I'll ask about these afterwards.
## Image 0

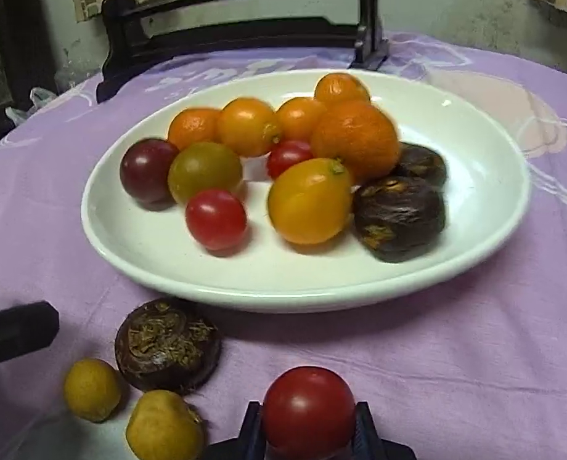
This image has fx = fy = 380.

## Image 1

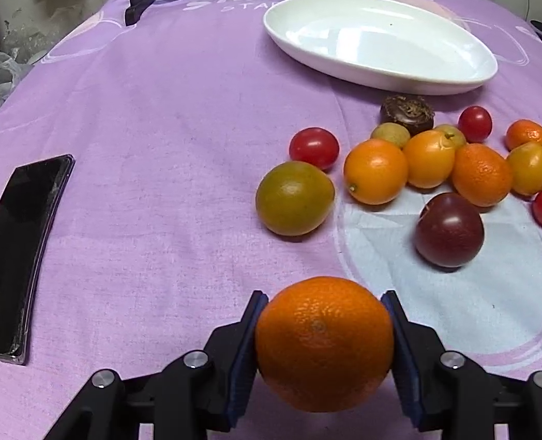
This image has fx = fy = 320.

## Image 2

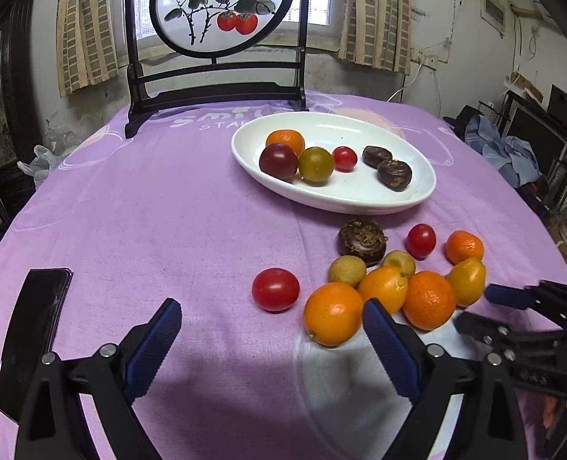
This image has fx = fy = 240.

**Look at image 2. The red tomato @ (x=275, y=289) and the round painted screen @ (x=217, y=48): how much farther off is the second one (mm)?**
199 mm

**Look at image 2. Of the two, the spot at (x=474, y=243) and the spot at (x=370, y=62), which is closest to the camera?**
The spot at (x=474, y=243)

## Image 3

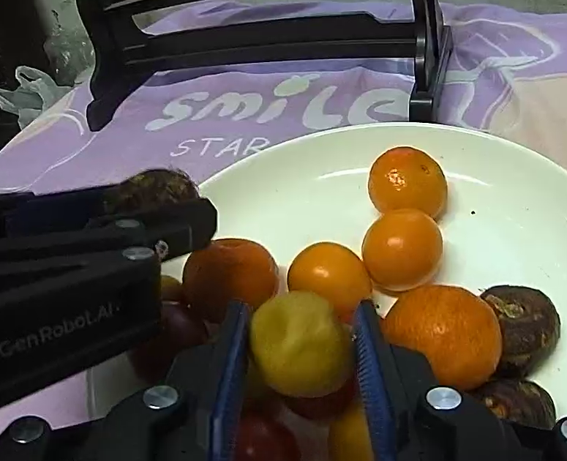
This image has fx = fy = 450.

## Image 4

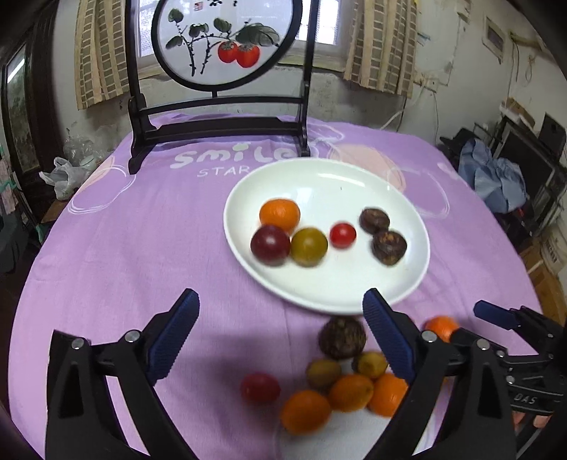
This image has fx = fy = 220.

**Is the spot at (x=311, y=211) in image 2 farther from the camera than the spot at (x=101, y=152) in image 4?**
No

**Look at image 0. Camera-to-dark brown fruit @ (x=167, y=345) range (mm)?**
130 mm

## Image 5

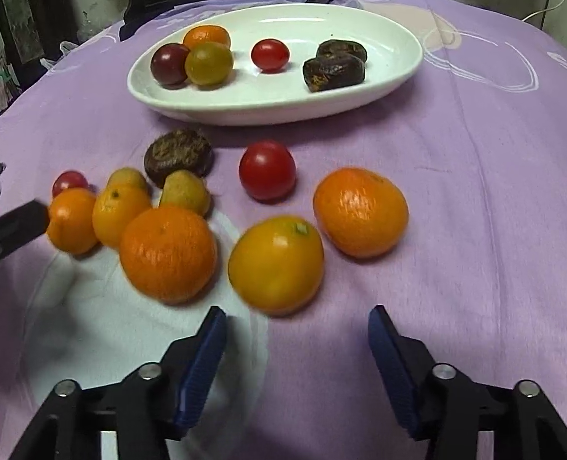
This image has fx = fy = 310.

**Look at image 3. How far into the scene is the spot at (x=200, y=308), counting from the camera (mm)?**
195 mm

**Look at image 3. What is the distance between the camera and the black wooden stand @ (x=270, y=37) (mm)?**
378 mm

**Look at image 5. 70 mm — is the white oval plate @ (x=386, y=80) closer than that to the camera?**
No

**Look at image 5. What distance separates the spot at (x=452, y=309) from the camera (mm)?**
117 mm

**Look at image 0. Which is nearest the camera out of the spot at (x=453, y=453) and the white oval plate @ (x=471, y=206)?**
The spot at (x=453, y=453)

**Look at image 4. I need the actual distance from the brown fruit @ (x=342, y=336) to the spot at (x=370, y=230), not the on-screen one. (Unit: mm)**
143 mm

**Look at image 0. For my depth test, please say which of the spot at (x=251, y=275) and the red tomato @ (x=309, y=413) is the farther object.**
The spot at (x=251, y=275)

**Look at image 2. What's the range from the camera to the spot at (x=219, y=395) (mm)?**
109 mm

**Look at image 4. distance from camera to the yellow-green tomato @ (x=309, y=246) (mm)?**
207 mm

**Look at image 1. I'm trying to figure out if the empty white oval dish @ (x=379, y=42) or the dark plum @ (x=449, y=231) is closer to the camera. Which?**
The dark plum

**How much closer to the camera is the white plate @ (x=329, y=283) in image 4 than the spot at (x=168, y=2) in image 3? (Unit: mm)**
169 mm

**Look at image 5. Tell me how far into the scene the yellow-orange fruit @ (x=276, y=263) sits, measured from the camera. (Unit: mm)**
105 mm

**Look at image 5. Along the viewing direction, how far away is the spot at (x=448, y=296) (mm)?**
121 mm

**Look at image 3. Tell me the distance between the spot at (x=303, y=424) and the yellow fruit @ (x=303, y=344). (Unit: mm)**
85 mm

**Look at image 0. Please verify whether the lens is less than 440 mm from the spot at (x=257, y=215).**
Yes

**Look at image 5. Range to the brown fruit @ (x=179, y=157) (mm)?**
162 mm

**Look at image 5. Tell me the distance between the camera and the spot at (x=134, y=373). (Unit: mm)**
72 mm

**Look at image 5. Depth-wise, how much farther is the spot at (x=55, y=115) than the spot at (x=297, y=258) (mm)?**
162 mm

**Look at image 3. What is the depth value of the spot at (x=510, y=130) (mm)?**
269 mm

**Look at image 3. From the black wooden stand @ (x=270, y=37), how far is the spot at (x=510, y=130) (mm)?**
225 mm

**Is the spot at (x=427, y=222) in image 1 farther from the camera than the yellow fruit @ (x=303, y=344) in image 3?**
Yes

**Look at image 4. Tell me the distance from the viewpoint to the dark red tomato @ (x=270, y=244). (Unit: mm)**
202 mm

